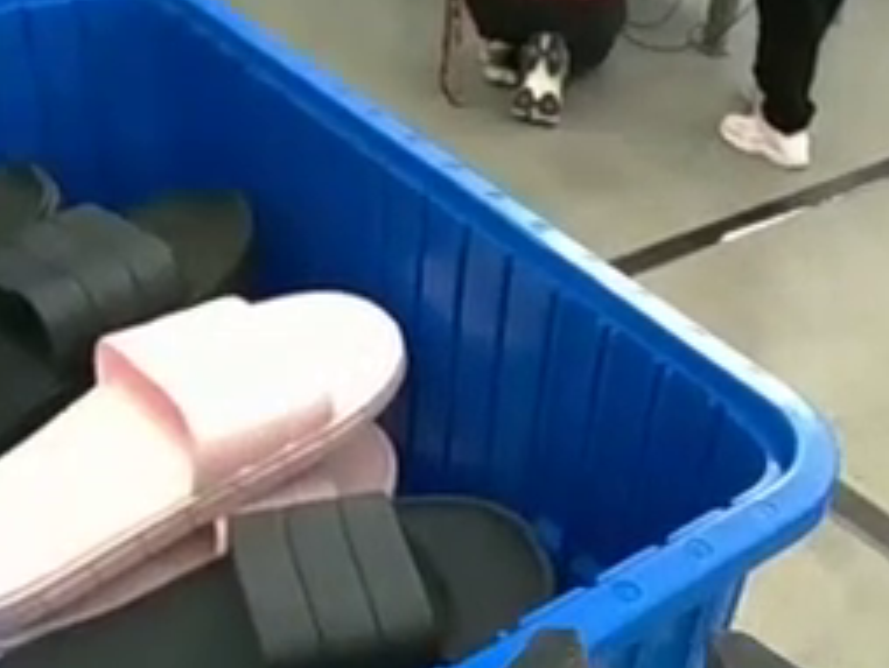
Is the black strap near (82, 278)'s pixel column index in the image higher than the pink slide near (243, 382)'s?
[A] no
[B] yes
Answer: [A] no
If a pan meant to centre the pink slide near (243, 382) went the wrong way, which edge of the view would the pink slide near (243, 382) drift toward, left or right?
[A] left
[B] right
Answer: [A] left
